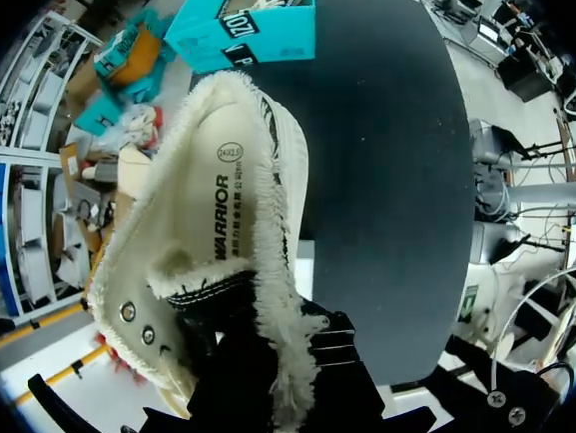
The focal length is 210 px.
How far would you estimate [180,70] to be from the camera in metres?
1.128

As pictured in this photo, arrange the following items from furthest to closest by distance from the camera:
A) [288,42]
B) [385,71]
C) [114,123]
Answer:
[114,123], [385,71], [288,42]

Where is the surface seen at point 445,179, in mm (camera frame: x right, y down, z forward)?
(331, -79, 348)

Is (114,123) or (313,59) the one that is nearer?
(313,59)

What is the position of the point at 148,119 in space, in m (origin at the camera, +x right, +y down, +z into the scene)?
(-0.934, -0.658, 1.082)

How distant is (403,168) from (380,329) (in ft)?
1.097

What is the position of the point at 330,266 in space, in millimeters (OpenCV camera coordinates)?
(80, 93, 382)

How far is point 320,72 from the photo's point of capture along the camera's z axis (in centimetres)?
36.9

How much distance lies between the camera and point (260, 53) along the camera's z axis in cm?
34.7

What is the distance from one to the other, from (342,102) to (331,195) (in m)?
0.191

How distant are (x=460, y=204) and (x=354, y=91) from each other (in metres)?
0.330

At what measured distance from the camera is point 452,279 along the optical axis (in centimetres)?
35.3

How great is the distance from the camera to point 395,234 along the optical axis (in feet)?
1.201

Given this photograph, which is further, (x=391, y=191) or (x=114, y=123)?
(x=114, y=123)

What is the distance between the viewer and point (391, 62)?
34.8 cm

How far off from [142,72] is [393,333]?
1820 mm

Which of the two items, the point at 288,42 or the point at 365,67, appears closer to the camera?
the point at 288,42

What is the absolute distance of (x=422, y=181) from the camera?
35.5 centimetres

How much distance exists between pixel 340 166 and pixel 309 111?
0.125 m

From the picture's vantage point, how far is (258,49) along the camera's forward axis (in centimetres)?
33.3

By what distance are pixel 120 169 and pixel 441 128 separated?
156.3 cm

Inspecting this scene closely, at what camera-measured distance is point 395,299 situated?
14.53 inches

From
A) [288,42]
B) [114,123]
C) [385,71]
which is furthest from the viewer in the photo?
[114,123]
